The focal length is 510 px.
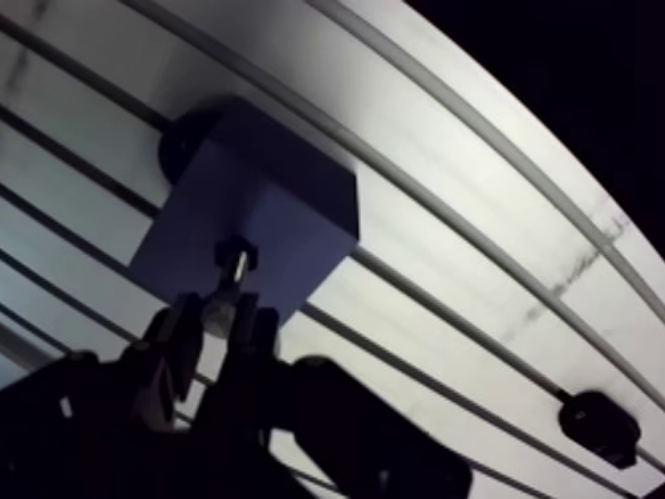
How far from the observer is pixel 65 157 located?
0.879ft

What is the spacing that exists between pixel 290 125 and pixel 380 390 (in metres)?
0.195

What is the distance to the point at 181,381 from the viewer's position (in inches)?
5.61

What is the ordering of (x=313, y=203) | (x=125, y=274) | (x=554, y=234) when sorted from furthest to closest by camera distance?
(x=125, y=274), (x=554, y=234), (x=313, y=203)

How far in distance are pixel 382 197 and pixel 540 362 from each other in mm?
172

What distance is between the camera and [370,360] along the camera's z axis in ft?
1.095

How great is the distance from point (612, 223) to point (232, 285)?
22.8 cm

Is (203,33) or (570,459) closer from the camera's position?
(203,33)

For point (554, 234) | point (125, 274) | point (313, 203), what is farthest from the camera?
point (125, 274)

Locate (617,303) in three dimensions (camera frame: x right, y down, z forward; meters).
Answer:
(0.194, 0.035, 0.305)

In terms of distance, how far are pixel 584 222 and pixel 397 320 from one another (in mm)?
133

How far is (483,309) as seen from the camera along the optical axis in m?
0.310

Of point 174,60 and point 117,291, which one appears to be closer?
point 174,60

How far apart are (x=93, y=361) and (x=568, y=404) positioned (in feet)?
1.140

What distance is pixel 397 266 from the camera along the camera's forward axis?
29.5 cm

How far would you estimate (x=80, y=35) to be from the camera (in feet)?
0.747

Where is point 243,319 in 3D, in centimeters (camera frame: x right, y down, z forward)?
(-2.7, 2.1, 15.4)

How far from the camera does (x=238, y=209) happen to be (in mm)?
201

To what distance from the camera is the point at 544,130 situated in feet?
0.826

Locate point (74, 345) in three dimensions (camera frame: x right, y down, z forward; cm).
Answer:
(-19.0, 7.1, 33.8)

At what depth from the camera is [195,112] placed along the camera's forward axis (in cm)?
25.1

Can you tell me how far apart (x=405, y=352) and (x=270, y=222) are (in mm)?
164

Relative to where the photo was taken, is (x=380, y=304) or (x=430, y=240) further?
(x=380, y=304)
